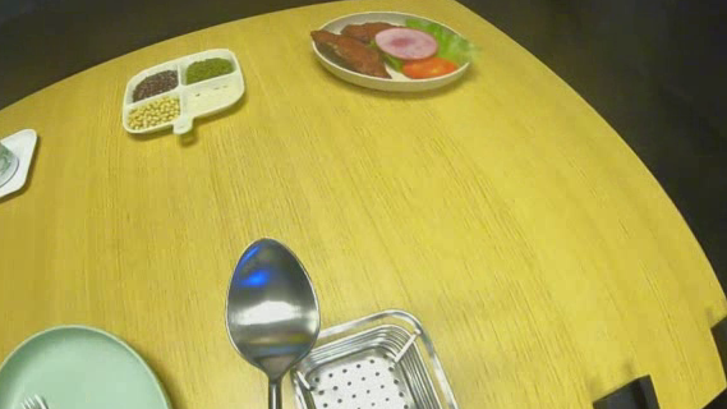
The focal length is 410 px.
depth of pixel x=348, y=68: 17.7 inches
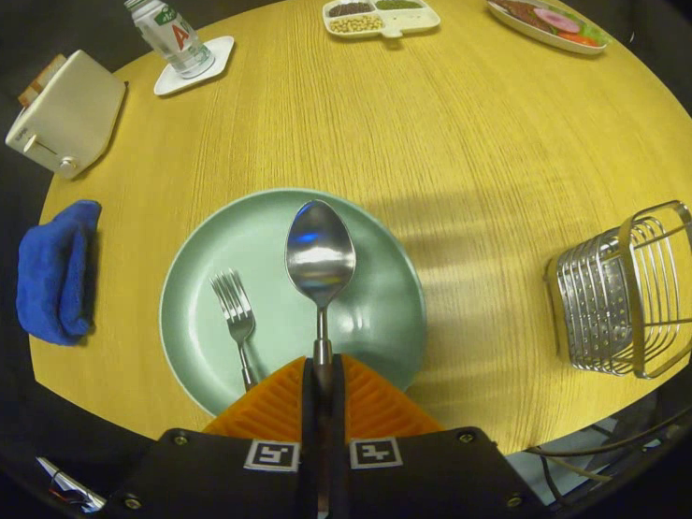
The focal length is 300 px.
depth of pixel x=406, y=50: 10.0 inches
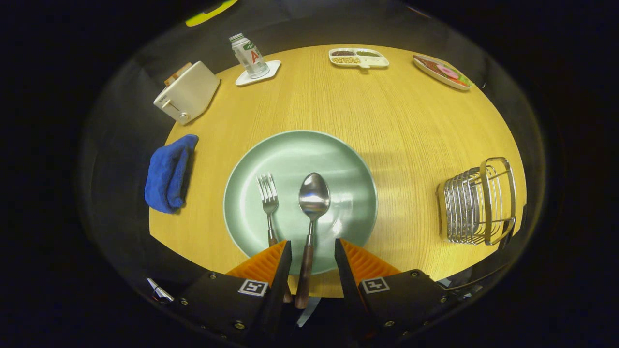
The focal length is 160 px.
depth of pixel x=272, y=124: 10.3 inches
